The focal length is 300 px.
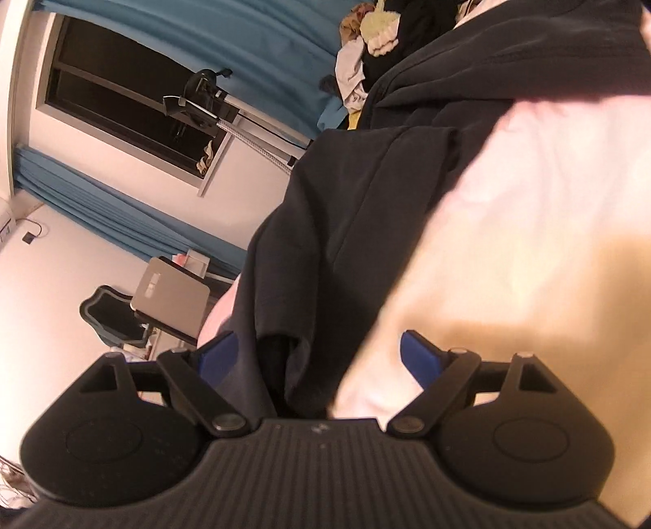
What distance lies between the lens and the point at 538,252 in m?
0.17

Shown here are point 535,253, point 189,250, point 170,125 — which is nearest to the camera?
point 535,253

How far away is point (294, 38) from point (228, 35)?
0.987 ft

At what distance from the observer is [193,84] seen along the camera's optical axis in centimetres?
94.0

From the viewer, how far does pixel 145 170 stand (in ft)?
5.24

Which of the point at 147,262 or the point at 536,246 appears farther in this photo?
the point at 147,262

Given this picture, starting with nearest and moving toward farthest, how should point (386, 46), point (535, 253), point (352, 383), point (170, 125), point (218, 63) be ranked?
point (535, 253) → point (352, 383) → point (386, 46) → point (218, 63) → point (170, 125)

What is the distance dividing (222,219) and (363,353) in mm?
1769

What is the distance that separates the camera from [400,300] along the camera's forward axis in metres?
0.27

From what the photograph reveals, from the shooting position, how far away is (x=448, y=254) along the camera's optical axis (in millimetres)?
238

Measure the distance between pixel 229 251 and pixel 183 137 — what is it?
2.676ft

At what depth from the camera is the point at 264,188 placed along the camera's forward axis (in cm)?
171.2

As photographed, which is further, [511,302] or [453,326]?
[453,326]

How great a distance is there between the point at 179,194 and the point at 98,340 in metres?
1.04

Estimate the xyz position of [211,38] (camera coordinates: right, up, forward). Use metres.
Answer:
(-0.484, 1.012, 1.030)

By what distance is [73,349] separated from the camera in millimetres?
1272

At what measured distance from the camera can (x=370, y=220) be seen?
0.960 ft

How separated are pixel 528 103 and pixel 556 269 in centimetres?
16.4

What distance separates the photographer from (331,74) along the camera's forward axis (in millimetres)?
1224

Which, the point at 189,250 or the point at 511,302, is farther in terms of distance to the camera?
the point at 189,250

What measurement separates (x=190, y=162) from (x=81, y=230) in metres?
1.00

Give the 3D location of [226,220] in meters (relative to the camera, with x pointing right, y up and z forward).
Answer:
(-0.598, 0.273, 1.881)

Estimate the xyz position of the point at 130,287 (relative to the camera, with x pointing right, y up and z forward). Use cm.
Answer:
(-126.5, -16.0, 175.4)
